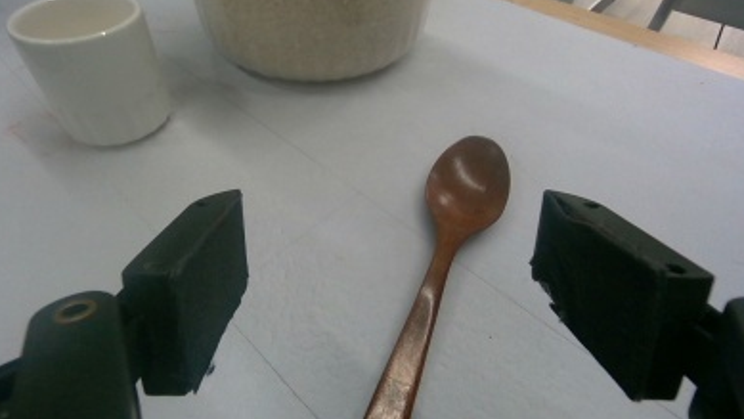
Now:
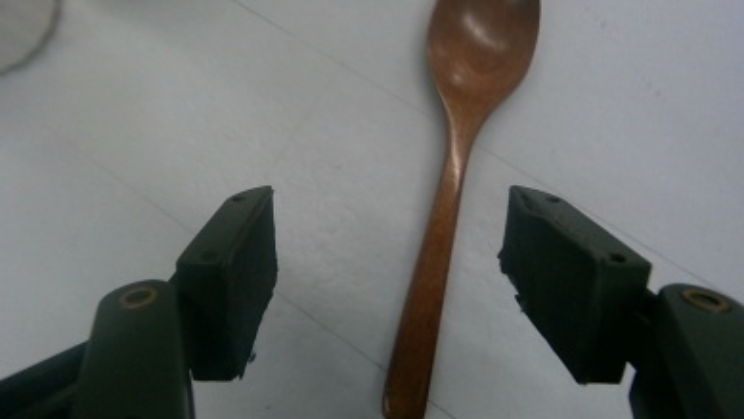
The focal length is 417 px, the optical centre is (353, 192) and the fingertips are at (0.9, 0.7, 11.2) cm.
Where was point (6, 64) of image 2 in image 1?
[111, 142]
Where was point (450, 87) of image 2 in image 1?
[440, 207]
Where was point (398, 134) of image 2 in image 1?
[395, 243]
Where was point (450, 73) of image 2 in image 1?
[440, 196]
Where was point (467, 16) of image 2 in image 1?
[457, 163]
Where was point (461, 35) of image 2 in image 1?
[452, 175]
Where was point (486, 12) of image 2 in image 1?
[472, 165]
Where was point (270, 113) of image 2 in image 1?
[295, 212]
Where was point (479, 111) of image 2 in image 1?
[462, 231]
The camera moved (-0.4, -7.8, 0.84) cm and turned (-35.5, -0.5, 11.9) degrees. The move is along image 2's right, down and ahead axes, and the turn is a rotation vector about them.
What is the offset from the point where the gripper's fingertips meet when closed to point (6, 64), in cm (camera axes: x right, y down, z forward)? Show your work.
In image 1: (111, 142)
Lens distortion: small
With the camera's turn undone = (111, 142) rotated by (35.5, 0.5, -11.9) degrees = (11, -106)
Shift in y = -106 - 64 = -170 px
Pixels from centre = -106 - 192 = -298 px
Depth = (focal length * move down - pixels from centre * move ahead) / shift = (417 * (-7.8) - (-298) * 0.84) / (-170) = (-3252.6 - (-250.32)) / (-170) = -3002.28 / (-170) = 17.7 cm
Right of the camera ~ -14.9 cm
Down from the camera ~ -5.5 cm
Offset = (right, down, depth) - fingertips = (-14.9, -5.5, 17.7) - (0.9, 0.7, 11.2) = (-15.8, -6.2, 6.5) cm
Between the fingers? no
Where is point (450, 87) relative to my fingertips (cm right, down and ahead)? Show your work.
In image 1: (440, 207)
Lens distortion: small
With the camera's turn undone = (440, 207) rotated by (35.5, 0.5, -11.9) degrees = (433, -107)
Shift in y = -107 - 87 = -194 px
Pixels from centre = -107 - 192 = -299 px
Depth = (focal length * move down - pixels from centre * move ahead) / shift = (417 * (-7.8) - (-299) * 0.84) / (-194) = (-3252.6 - (-251.16)) / (-194) = -3001.44 / (-194) = 15.5 cm
Right of the camera = (x - centre x) * depth / focal length = (450 - 353) * 15.5 / 417 = 3.6 cm
Down from the camera = (y - centre y) * depth / focal length = (87 - 192) * 15.5 / 417 = -3.9 cm
Offset = (right, down, depth) - fingertips = (3.6, -3.9, 15.5) - (0.9, 0.7, 11.2) = (2.7, -4.6, 4.3) cm
Between the fingers? no
